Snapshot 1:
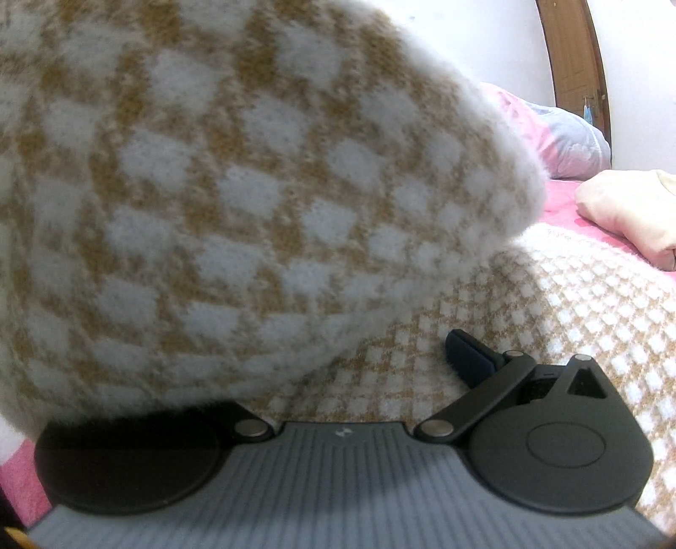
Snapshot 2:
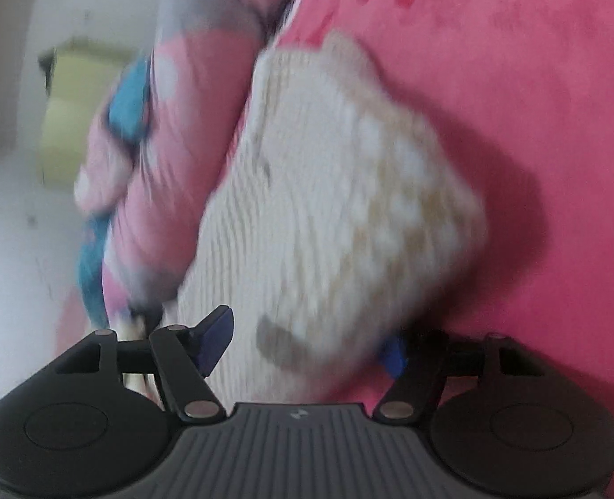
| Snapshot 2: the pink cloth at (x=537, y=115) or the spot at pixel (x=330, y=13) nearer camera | the pink cloth at (x=537, y=115) |
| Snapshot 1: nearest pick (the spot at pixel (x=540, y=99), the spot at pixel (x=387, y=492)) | the spot at pixel (x=387, y=492) |
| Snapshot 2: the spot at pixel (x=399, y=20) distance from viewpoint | 18.8 cm |
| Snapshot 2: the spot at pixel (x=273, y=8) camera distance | 56.8 cm |
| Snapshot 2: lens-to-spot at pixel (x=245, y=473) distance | 4.3 cm |
